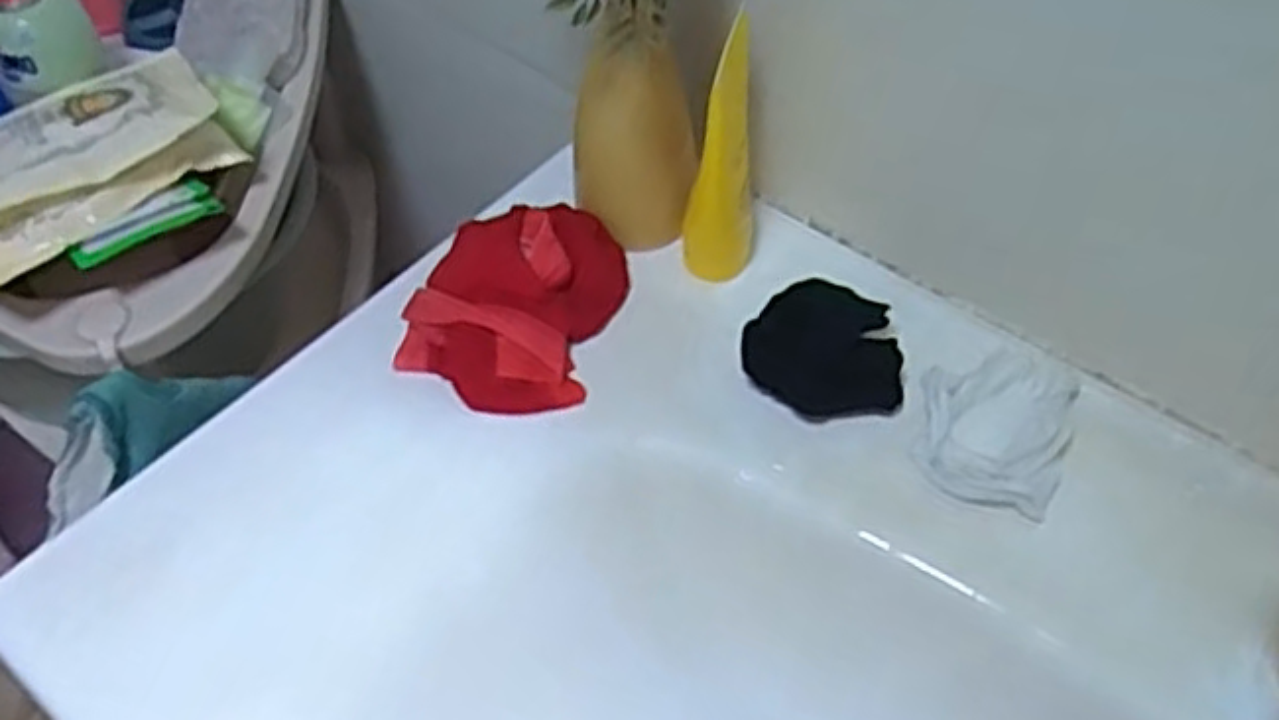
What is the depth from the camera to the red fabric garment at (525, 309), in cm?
60.6
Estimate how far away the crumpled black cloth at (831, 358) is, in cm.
58.9
